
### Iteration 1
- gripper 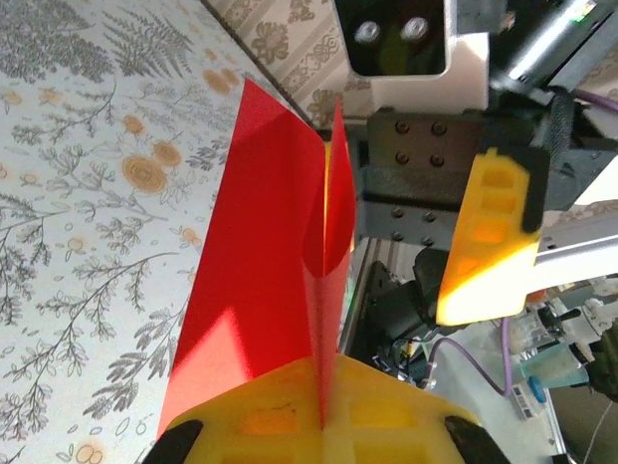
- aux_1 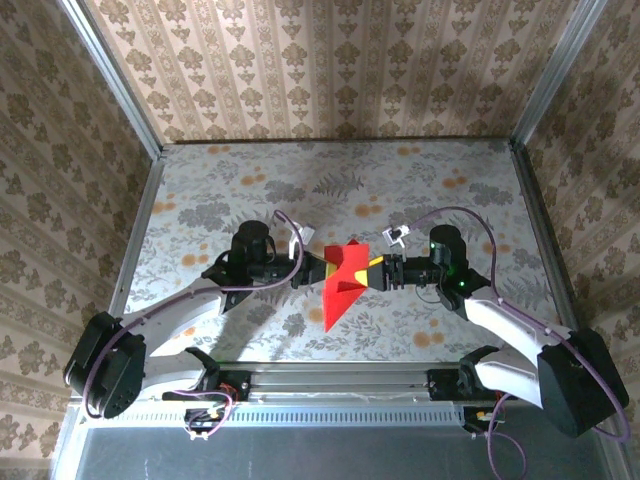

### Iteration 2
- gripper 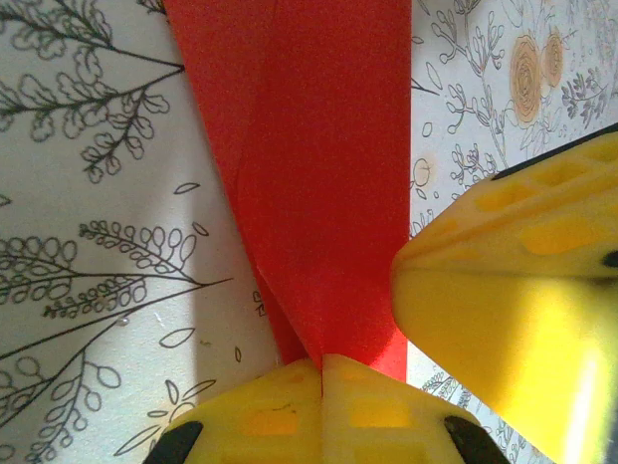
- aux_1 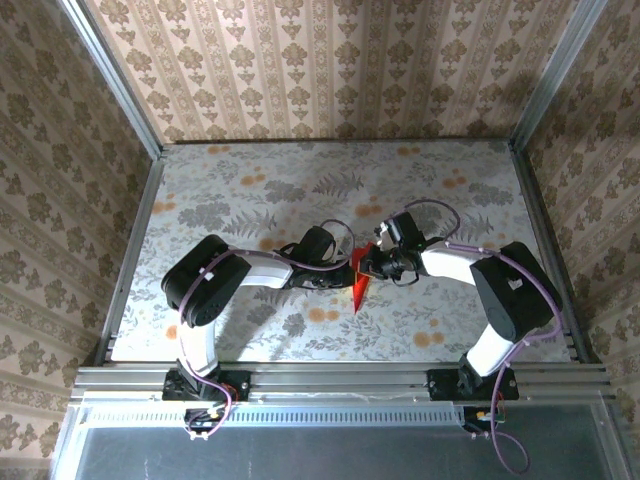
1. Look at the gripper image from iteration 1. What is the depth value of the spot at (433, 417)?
6.3 centimeters
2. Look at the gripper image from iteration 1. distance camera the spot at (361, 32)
15.1 centimeters
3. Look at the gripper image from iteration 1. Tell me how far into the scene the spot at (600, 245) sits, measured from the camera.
35.0 centimeters
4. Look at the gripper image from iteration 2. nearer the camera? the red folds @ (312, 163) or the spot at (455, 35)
the red folds @ (312, 163)
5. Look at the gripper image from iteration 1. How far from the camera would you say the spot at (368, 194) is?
20.0 centimeters
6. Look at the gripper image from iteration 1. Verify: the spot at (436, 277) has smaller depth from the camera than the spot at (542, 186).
no
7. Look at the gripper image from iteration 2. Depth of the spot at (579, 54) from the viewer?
22.7 centimeters
